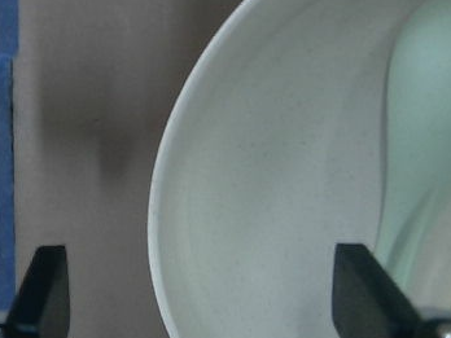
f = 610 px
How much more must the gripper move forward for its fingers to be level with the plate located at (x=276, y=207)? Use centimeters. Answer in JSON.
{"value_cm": 4.7}
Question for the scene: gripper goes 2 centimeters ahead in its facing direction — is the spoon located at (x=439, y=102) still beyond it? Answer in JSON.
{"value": true}
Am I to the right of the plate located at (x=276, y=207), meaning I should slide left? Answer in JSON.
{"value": false}
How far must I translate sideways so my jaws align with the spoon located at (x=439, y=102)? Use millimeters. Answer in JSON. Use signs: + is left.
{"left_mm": -72}
